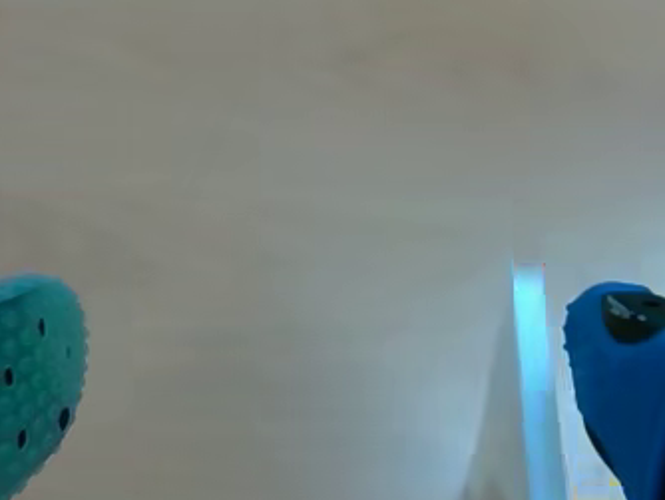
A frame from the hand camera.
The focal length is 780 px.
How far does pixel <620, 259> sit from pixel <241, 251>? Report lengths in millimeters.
131 mm
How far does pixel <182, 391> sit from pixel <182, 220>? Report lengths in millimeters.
68 mm
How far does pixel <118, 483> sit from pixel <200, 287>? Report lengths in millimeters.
70 mm
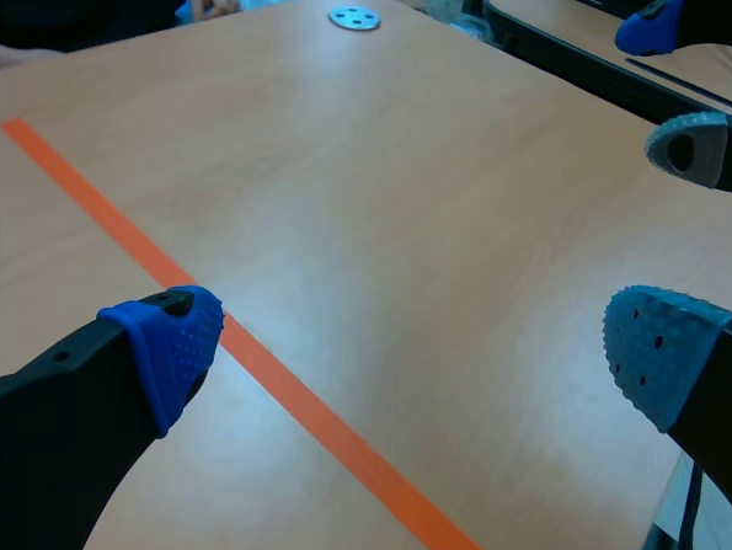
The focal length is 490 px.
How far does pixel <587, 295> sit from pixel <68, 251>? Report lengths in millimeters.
388 mm
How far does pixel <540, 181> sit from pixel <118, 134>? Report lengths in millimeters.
389 mm
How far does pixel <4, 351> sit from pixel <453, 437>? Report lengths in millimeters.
274 mm
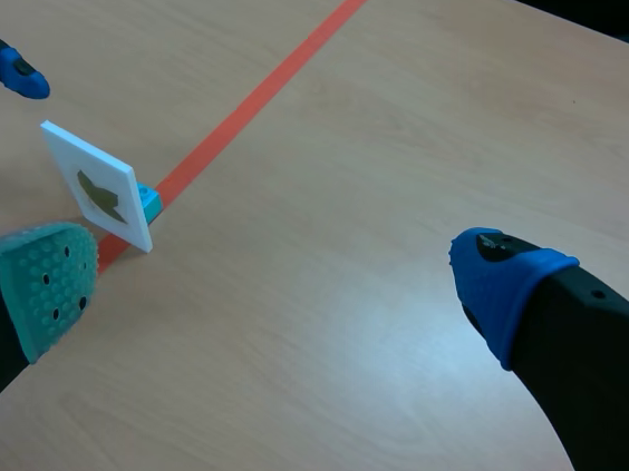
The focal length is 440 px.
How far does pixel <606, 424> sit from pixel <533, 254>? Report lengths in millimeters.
31 mm
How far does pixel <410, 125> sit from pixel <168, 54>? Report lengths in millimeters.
255 mm
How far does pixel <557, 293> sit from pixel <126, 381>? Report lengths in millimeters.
275 mm
